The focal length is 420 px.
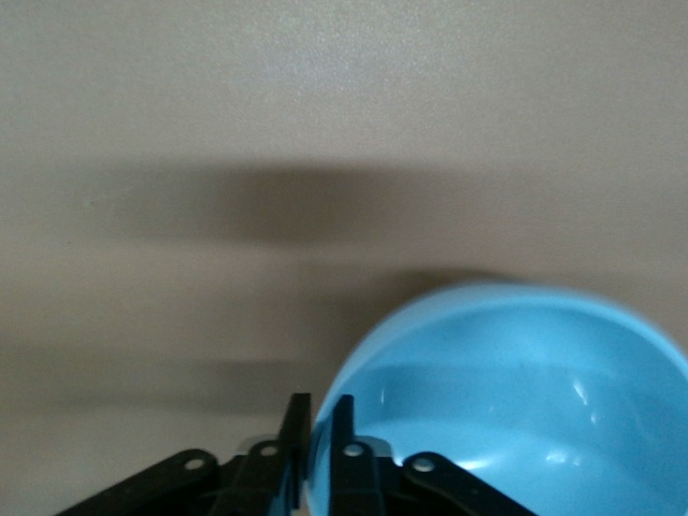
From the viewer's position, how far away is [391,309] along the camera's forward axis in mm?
177

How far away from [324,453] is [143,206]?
0.113 m

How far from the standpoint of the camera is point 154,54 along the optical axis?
0.143m

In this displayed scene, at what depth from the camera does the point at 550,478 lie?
0.179 meters

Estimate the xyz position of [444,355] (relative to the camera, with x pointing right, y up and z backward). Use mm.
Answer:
(41, -40, -178)

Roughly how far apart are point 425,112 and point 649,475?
0.536 feet

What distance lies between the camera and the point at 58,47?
142mm

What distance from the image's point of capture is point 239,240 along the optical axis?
0.543ft

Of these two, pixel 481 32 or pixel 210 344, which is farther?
pixel 210 344

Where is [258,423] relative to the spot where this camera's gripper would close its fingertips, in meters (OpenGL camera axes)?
(-0.031, -0.013, -0.029)

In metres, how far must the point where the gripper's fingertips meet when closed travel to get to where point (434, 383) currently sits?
0.052

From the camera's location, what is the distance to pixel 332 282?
0.172 metres

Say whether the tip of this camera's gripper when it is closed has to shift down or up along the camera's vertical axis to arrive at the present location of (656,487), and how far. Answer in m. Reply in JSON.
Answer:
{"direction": "down", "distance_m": 0.024}

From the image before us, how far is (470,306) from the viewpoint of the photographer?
6.25 inches

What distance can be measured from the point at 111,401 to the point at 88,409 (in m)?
0.012

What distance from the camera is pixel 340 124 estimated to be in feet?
0.499

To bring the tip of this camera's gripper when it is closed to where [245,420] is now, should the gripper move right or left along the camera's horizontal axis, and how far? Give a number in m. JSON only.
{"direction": "left", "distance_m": 0.037}

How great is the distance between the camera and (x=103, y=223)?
0.162 m

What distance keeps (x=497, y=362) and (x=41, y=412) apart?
207 mm

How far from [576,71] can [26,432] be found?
0.279m

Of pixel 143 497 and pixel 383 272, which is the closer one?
pixel 143 497

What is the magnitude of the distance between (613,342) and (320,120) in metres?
0.140

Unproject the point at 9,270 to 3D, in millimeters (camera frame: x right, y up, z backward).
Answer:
(-137, -3, -167)

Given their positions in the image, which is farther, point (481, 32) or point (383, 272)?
point (383, 272)

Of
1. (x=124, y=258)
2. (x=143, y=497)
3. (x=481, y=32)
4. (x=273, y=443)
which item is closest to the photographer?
(x=143, y=497)

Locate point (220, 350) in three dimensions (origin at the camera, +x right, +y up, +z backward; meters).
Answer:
(-0.055, -0.038, -0.181)

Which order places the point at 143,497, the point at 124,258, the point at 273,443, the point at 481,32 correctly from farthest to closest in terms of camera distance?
the point at 124,258
the point at 481,32
the point at 273,443
the point at 143,497
